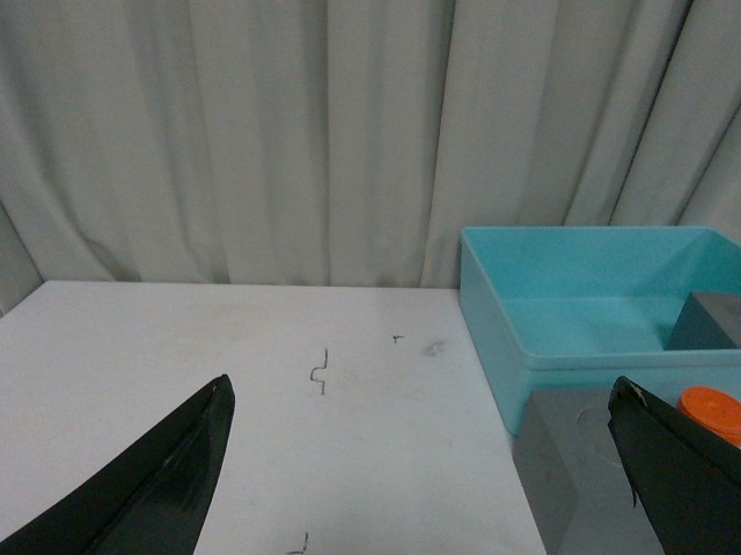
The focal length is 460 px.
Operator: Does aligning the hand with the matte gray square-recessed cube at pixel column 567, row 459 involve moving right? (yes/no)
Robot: Yes
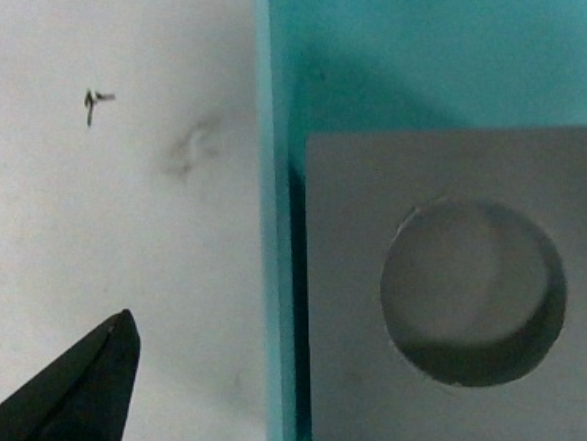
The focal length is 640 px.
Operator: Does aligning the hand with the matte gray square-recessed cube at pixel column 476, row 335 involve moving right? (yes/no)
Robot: Yes
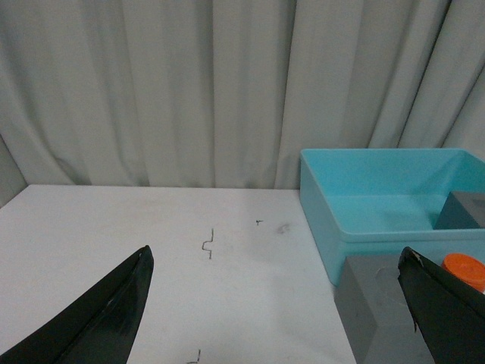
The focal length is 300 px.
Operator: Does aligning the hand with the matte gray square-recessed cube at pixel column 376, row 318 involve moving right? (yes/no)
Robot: Yes
